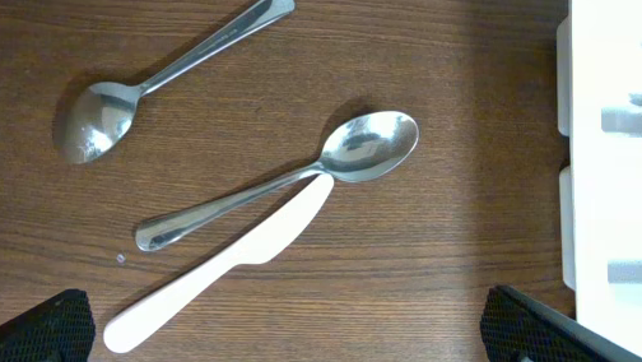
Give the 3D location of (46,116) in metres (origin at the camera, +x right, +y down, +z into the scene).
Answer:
(-0.184, -0.043, 0.261)

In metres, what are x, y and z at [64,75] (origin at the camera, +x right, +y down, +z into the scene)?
(-0.174, -0.071, 0.264)

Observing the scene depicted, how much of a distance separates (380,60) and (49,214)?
9.68 inches

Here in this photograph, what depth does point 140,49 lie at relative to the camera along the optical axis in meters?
0.271

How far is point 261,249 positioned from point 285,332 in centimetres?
5.6

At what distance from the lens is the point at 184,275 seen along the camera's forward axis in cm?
26.5

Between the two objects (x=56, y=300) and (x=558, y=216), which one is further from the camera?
(x=558, y=216)

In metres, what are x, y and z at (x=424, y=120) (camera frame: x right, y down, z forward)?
(0.071, -0.042, 0.291)

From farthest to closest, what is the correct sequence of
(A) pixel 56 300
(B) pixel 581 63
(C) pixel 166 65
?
(C) pixel 166 65
(B) pixel 581 63
(A) pixel 56 300

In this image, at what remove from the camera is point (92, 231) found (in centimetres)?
26.0

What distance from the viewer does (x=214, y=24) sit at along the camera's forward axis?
0.278 meters

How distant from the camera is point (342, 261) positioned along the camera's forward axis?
0.278 metres

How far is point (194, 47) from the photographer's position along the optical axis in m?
0.275

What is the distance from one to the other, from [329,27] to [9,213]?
248 mm

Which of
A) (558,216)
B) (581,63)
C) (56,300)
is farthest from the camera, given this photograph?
(558,216)

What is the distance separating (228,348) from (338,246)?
0.315 feet

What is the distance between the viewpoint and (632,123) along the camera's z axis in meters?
0.307

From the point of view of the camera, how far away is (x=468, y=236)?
28.9 centimetres

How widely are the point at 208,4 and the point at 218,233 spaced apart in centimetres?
15.9

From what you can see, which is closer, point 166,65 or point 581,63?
point 581,63

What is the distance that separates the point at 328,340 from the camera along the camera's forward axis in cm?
27.4

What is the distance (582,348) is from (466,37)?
0.890 ft

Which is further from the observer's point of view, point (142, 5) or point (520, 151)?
point (520, 151)
